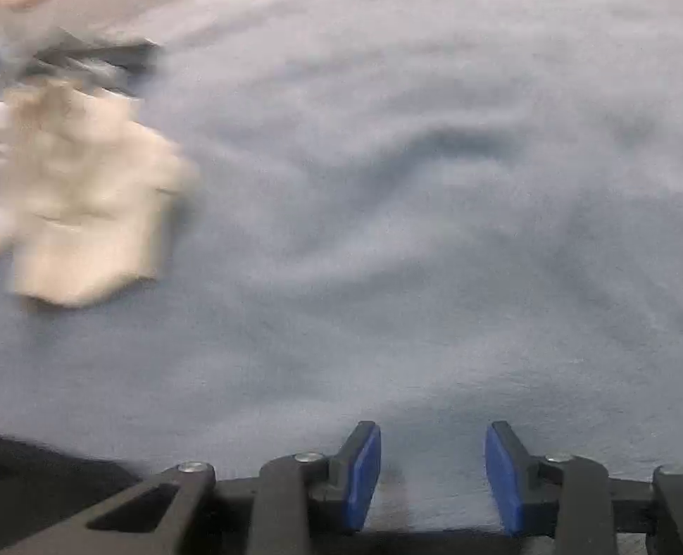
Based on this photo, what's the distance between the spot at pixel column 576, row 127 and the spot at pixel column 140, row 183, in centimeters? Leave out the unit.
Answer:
26.1
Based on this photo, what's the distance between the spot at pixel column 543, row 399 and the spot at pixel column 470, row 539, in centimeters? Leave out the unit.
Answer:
5.4
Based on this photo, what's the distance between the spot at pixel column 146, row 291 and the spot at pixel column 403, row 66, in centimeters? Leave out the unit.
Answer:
28.0
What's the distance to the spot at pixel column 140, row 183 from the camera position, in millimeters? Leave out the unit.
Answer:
295
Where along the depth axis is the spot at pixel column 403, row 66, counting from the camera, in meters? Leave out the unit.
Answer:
0.413
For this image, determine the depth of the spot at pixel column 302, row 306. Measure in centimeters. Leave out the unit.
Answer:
22.1
